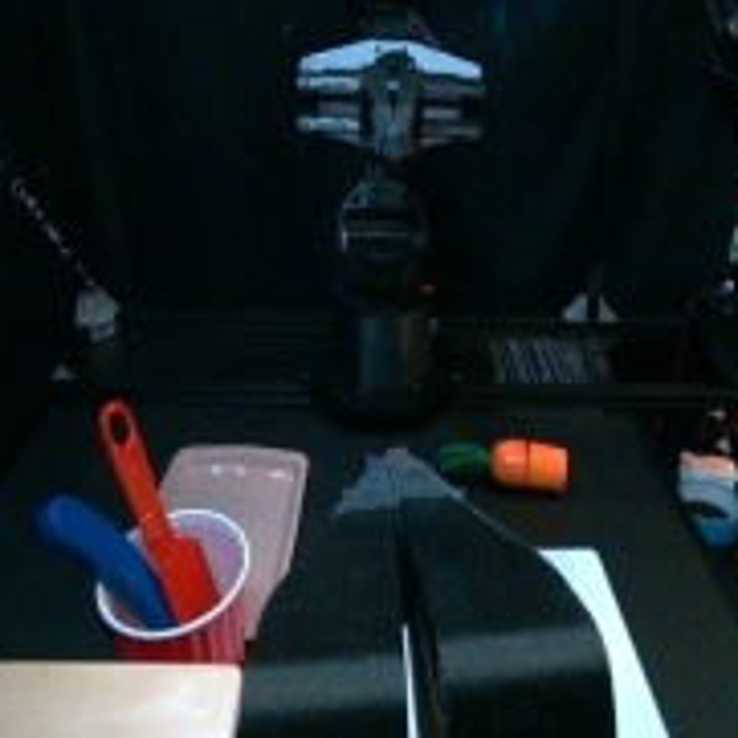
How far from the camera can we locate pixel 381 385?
74.1 cm

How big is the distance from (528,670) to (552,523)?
0.573 metres

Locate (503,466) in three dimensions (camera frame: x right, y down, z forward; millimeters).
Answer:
(136, 74, 641)

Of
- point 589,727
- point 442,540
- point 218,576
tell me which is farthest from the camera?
point 218,576

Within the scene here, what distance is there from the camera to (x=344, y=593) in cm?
9.0

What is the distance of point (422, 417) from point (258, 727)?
0.672 meters

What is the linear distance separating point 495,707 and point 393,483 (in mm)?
62

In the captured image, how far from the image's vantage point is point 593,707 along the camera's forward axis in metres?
0.071

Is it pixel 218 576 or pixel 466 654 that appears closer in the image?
pixel 466 654

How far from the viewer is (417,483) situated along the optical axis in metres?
0.128

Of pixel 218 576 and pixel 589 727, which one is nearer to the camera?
pixel 589 727

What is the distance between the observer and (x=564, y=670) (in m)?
0.073

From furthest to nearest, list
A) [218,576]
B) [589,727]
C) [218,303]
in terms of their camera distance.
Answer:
[218,303] → [218,576] → [589,727]

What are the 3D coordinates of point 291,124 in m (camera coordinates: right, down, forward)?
(-0.107, -0.253, 0.886)

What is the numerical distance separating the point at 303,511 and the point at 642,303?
57.0 cm

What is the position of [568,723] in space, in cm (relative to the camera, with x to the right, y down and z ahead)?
(2.3, 3.0, 7.1)

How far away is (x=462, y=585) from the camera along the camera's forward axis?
3.58 inches

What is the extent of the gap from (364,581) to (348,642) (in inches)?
0.60

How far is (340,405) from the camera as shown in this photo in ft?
2.445

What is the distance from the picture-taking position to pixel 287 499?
2.124 ft

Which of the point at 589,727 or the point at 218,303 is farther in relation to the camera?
the point at 218,303

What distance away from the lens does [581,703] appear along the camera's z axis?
0.234ft
